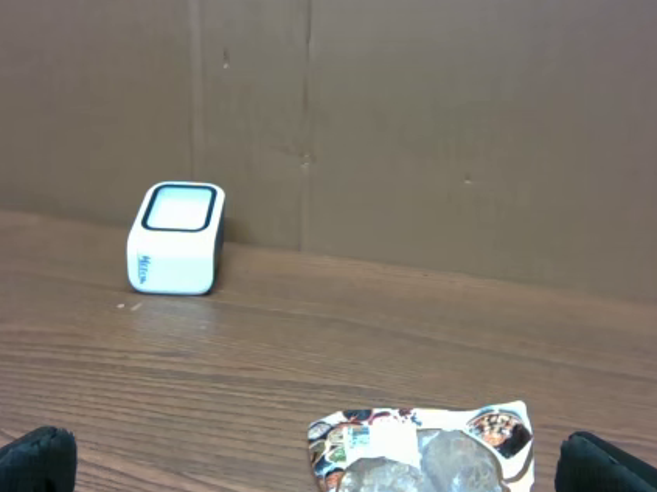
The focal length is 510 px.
Question: Roughly how far is the bag seen at (431, 475) from the scanner seen at (176, 239) in the actual scene in mm? Digits only.
Answer: 341

Question: Tell me how wide the scanner seen at (176, 239) is. [mm] Digits only.
Answer: 96

Question: Hey, which is nearer the camera, the bag seen at (431, 475) or the scanner seen at (176, 239)?
Answer: bag

